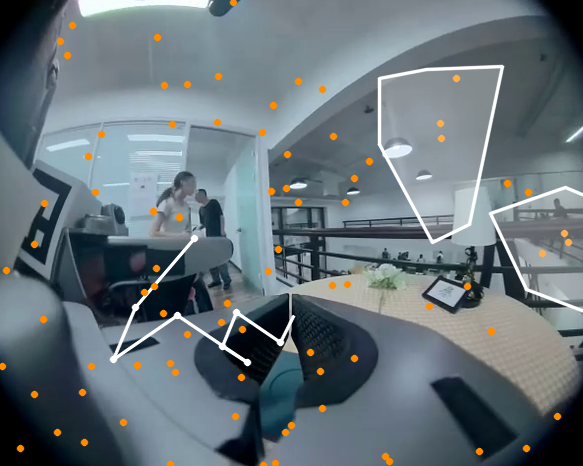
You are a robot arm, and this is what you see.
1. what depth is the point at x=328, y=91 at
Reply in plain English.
It's about 0.97 m away.
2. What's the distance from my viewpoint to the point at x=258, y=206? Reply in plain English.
1.84 m.
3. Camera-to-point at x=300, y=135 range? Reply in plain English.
1.55 m or so.
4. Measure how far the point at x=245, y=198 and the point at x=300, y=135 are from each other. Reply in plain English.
I'd say 1.20 m.
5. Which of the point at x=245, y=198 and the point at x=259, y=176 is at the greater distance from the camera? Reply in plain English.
My answer is the point at x=245, y=198.
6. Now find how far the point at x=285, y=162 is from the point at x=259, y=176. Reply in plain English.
Roughly 3.09 m.
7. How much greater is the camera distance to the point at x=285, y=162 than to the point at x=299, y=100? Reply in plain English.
The point at x=285, y=162 is farther by 3.18 m.
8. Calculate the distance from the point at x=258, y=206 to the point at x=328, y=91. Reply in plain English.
It's about 1.48 m.
